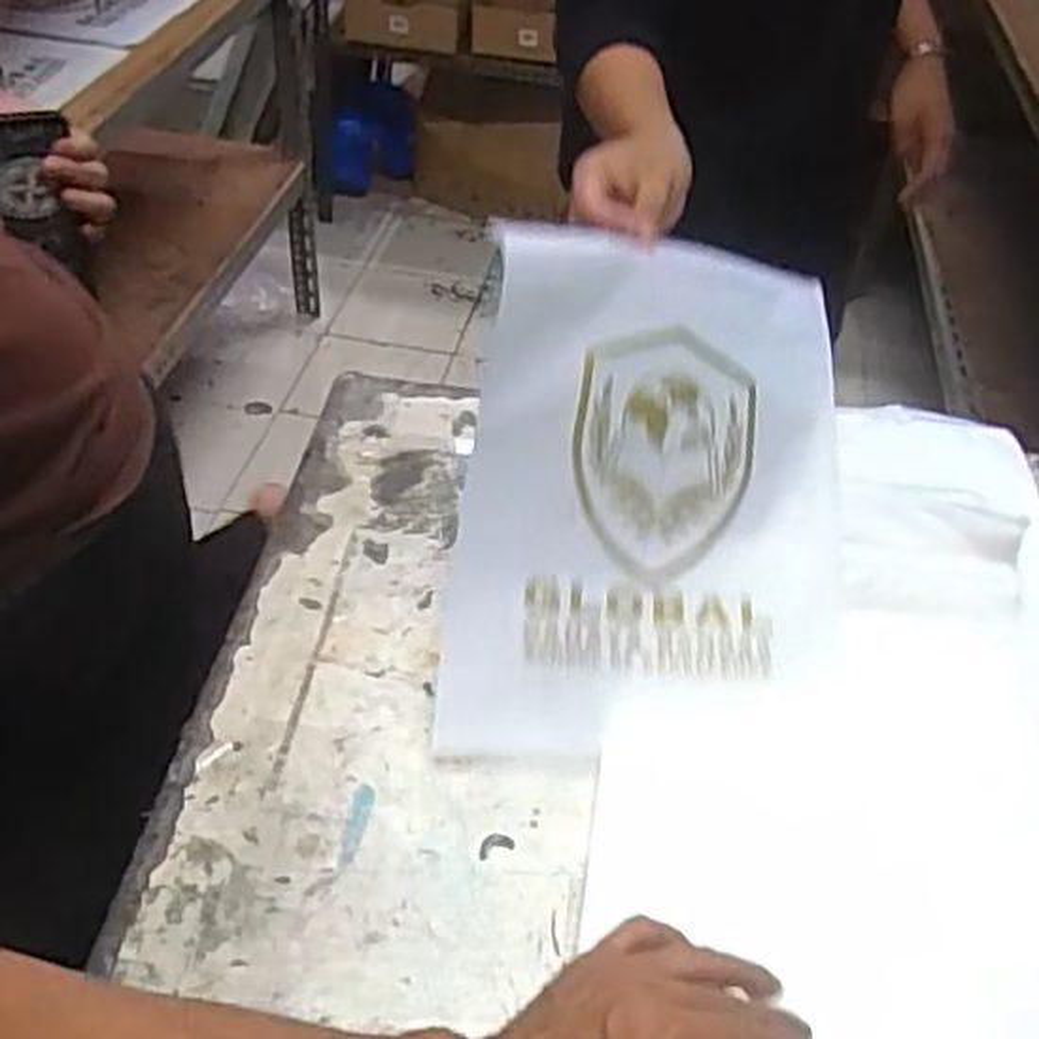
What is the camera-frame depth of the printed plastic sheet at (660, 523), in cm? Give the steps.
Opposite edges: (593, 230), (593, 755)
Real size across the line of sight ≈ 34.9 cm
Size in pixels = 755 − 230 = 525 px
Focal length ≈ 1070 px
Distance from the camera = focal length × real size / size in pixels = 1070 × 34.9 / 525 = 71.1 cm
